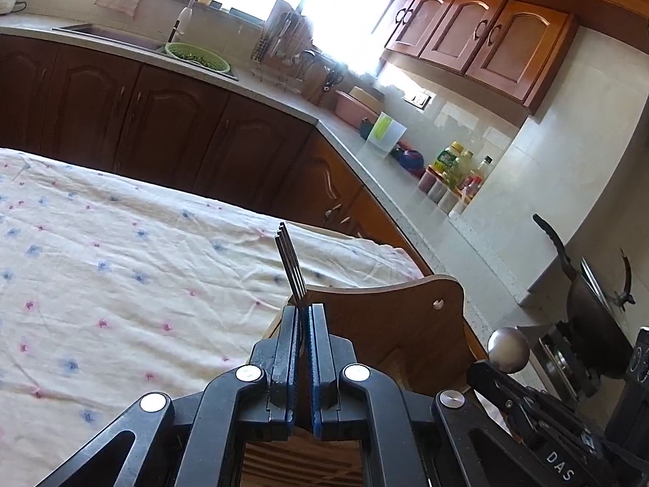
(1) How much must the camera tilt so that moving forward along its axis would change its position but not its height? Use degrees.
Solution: 28 degrees
